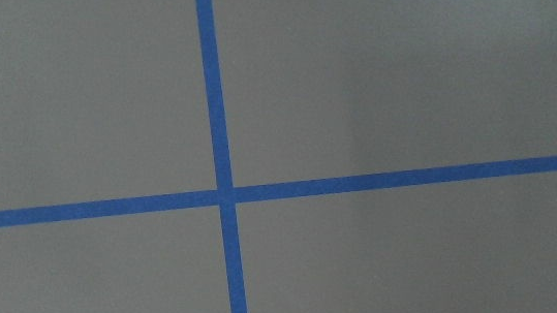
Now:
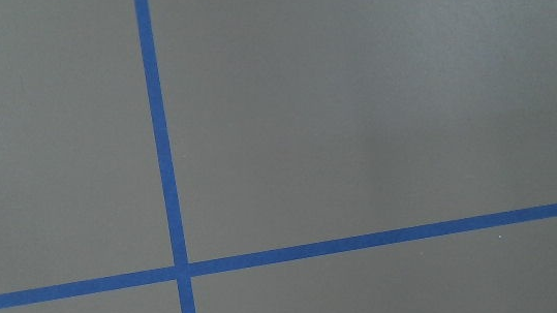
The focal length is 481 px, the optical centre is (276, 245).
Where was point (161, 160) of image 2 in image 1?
[208, 64]
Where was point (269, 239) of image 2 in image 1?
[327, 165]
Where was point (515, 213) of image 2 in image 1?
out of view
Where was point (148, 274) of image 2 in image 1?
[187, 196]
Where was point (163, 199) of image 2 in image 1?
[208, 111]
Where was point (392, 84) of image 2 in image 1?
out of view
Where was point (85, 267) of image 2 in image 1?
[115, 184]
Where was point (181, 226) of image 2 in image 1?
[227, 144]
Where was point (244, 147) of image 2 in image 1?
[305, 54]
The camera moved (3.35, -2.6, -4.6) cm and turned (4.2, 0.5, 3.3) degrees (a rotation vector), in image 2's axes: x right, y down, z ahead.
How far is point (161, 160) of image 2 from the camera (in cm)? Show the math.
In image 1: (208, 64)
Lens distortion: small
Without the rotation = (208, 64) rotated by (-4.2, -0.5, -3.3) degrees = (196, 107)
Parallax in y = 107 − 160 = -53 px
Pixels from centre = 107 − 245 = -138 px
Depth = (focal length × move down − pixels from centre × move ahead) ÷ parallax = (481 × (-2.6) − (-138) × (-4.6)) ÷ (-53) = (-1250.6 − 634.8) ÷ (-53) = -1885.4 ÷ (-53) = 35.6 cm
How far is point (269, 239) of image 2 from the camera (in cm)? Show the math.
In image 1: (327, 165)
Lens distortion: small
Without the rotation = (327, 165) rotated by (-4.2, -0.5, -3.3) degrees = (319, 198)
Parallax in x = 319 − 269 = 50 px
Pixels from centre = 319 − 276 = 43 px
Depth = (focal length × move right − pixels from centre × move ahead) ÷ parallax = (481 × 3.35 − 43 × (-4.6)) ÷ 50 = (1611.35 − (-197.8)) ÷ 50 = 1809.15 ÷ 50 = 36.2 cm
